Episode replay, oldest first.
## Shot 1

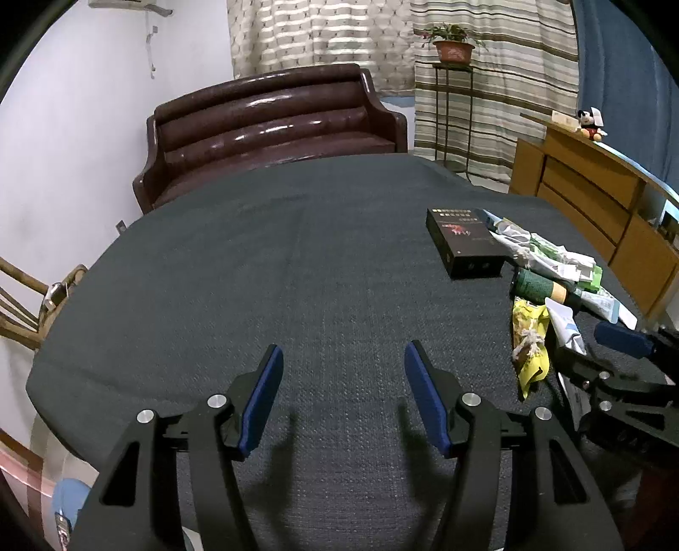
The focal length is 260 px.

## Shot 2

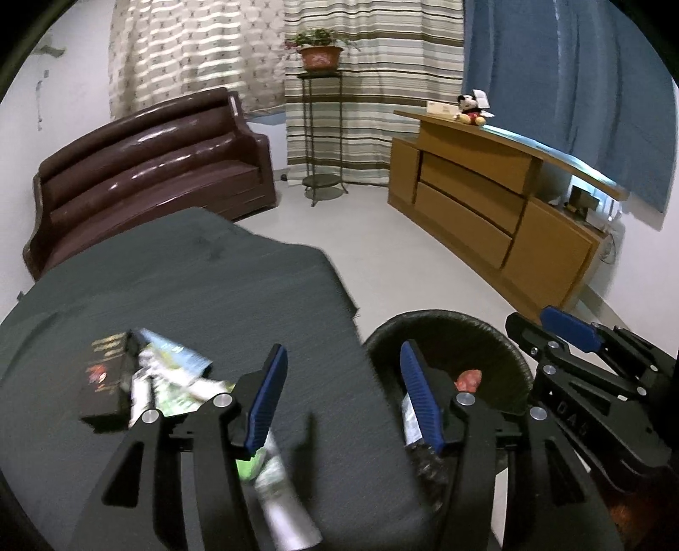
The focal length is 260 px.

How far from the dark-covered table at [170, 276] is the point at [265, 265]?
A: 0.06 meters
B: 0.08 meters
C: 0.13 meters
C
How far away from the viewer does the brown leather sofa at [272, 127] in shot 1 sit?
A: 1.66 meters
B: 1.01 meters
A
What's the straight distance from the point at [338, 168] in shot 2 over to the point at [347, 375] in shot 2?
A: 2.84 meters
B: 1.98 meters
B
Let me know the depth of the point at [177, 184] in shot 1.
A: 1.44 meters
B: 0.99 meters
A
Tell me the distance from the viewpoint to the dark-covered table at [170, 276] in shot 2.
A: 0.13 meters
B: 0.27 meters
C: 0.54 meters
B
